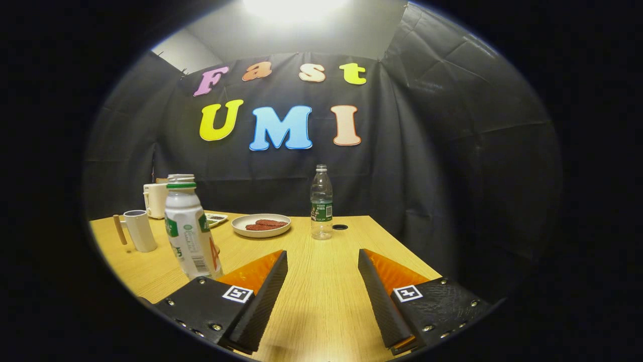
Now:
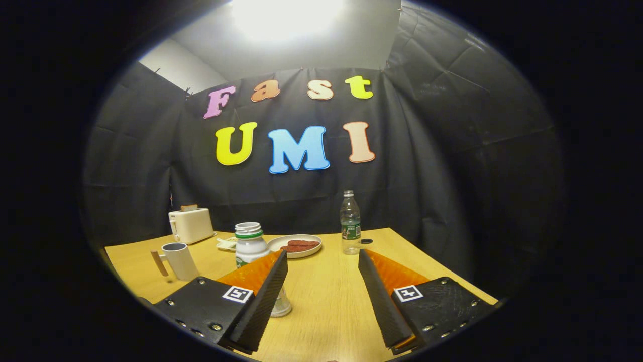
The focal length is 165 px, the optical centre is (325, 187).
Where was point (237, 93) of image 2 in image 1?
[229, 73]
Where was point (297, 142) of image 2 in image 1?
[281, 120]
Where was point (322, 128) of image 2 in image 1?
[309, 109]
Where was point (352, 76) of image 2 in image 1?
[348, 63]
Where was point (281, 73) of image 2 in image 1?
[276, 56]
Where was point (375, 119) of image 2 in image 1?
[365, 105]
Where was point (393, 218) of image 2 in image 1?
[374, 208]
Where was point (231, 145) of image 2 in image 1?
[215, 120]
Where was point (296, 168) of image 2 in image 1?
[277, 146]
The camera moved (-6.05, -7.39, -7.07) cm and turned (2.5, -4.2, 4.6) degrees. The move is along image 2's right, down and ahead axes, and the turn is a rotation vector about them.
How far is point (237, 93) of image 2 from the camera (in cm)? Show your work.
Same point in image 1: (229, 73)
Lens distortion: too large to triangulate
Estimated depth ≈ 104.5 cm
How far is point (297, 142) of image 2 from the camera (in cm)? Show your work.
Same point in image 1: (281, 120)
Lens distortion: too large to triangulate
Estimated depth ≈ 101.2 cm
